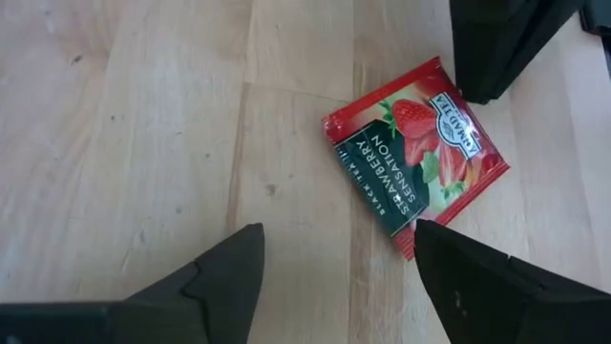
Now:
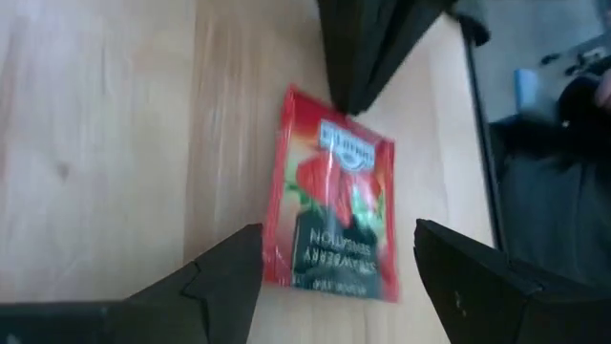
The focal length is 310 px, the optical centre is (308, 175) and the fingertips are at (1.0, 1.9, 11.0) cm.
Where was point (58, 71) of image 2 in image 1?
[267, 120]
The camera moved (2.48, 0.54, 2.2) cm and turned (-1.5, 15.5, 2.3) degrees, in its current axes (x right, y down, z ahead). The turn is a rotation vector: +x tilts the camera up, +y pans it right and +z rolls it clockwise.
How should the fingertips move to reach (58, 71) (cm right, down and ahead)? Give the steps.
Match in image 1: (267, 120)
Lens distortion: small
Without the rotation = (267, 120) rotated by (1.5, -15.5, -2.3) degrees = (173, 110)
Disparity in x = 173 - 58 = 115 px
Pixels from centre = 173 - 308 = -135 px
Depth = (focal length × move right - pixels from centre × move ahead) / disparity = (310 × 2.48 - (-135) × 2.2) / 115 = (768.8 - (-297)) / 115 = 1065.8 / 115 = 9.3 cm
Right of the camera = (x - centre x) × depth / focal length = (58 - 308) × 9.3 / 310 = -7.5 cm
Down from the camera = (y - centre y) × depth / focal length = (71 - 175) × 9.3 / 310 = -3.1 cm
Offset = (right, down, depth) - fingertips = (-7.5, -3.1, 9.3) - (1.0, 1.9, 11.0) = (-8.5, -5.0, -1.7) cm
Between the fingers? no
